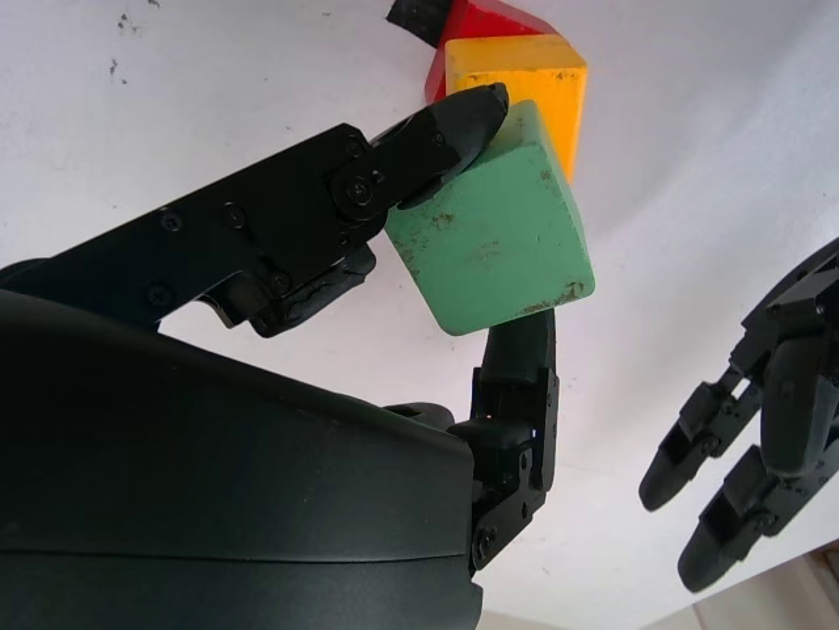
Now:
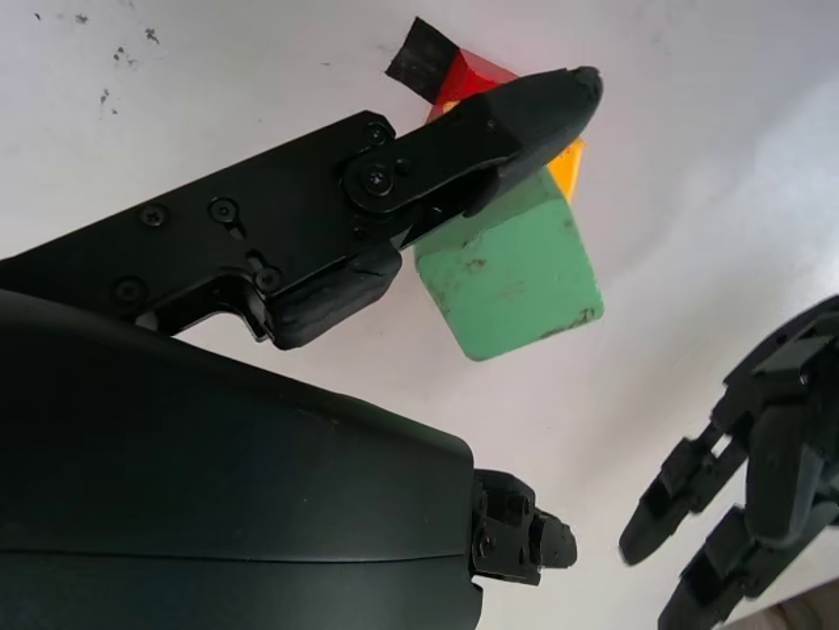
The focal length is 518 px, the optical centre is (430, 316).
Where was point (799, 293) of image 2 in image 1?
[817, 225]
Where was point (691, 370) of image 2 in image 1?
[708, 310]
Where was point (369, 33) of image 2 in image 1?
out of view
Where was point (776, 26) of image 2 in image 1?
out of view
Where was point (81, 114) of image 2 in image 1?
[91, 85]
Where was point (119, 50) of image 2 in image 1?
[123, 17]
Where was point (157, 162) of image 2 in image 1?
[168, 128]
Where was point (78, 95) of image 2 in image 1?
[86, 65]
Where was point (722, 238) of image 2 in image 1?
[736, 171]
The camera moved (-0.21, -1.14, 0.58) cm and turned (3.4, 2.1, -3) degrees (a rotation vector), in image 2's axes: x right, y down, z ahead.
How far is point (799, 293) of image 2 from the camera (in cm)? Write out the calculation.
Match in image 1: (817, 225)
Lens distortion: small
Without the rotation = (817, 225) rotated by (-3.4, -2.1, 3) degrees = (789, 277)
Disparity in y = 277 − 293 = -16 px
Pixels from centre = 277 − 316 = -39 px
Depth = (focal length × move down − pixels from centre × move ahead) / disparity = (518 × (-1.14) − (-39) × 0.58) / (-16) = (-590.52 − (-22.62)) / (-16) = -567.9 / (-16) = 35.5 cm
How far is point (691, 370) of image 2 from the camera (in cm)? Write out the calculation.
Match in image 1: (708, 310)
Lens distortion: small
Without the rotation = (708, 310) rotated by (-3.4, -2.1, 3) degrees = (684, 354)
Disparity in y = 354 − 370 = -16 px
Pixels from centre = 354 − 316 = 38 px
Depth = (focal length × move down − pixels from centre × move ahead) / disparity = (518 × (-1.14) − 38 × 0.58) / (-16) = (-590.52 − 22.04) / (-16) = -612.56 / (-16) = 38.3 cm
